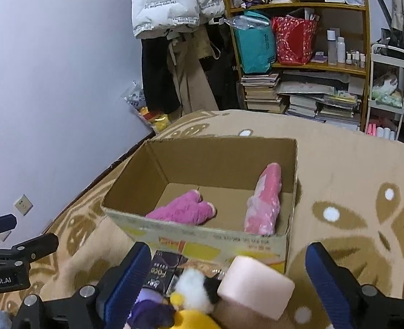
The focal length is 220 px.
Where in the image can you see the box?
(193, 234)

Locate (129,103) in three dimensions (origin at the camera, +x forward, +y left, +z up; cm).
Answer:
(124.4, 43.1, 36.3)

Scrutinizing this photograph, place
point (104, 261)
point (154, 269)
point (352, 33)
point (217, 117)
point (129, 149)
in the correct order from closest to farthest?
point (154, 269)
point (104, 261)
point (217, 117)
point (352, 33)
point (129, 149)

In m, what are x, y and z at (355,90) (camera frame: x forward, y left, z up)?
(0.906, -0.776, 0.403)

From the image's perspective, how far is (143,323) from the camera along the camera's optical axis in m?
0.174

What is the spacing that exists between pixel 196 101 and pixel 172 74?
22.5 centimetres

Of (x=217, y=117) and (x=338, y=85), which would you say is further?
(x=338, y=85)

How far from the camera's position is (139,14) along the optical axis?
78.4 centimetres

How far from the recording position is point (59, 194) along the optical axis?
1098mm

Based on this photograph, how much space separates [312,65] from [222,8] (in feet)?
1.744

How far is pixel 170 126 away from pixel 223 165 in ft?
1.373

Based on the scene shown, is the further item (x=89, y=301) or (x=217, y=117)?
(x=217, y=117)

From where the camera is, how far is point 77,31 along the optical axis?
931 mm

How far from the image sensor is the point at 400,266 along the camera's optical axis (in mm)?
187

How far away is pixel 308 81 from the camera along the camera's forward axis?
40.81 inches

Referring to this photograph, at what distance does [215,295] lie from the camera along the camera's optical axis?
0.761 feet

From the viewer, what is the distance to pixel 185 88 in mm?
1241

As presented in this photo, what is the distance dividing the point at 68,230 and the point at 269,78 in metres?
1.098
